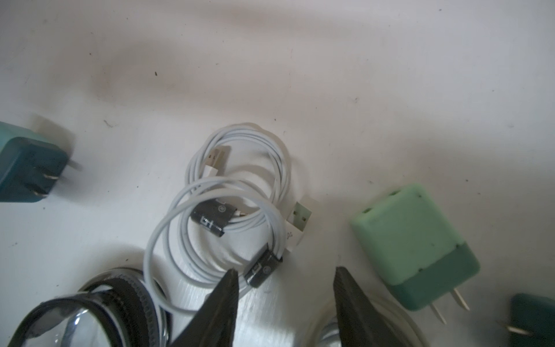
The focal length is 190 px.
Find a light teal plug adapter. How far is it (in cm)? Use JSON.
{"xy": [423, 259], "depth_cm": 9.3}
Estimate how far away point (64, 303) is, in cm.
10.2
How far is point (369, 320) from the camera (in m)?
0.065
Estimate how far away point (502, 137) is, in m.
0.124
